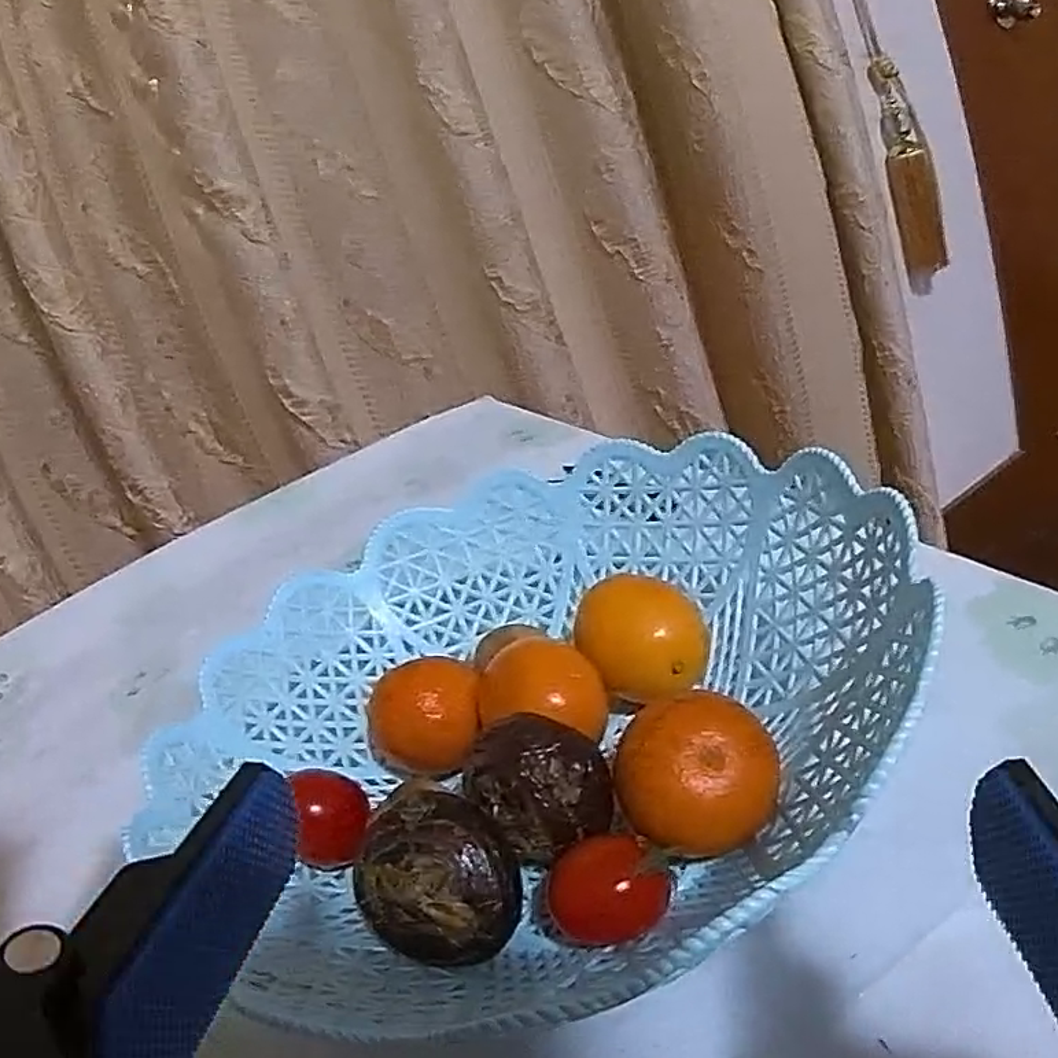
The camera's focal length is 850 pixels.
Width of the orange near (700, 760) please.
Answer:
Close to 3.7 centimeters.
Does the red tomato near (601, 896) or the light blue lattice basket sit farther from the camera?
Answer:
That would be the light blue lattice basket.
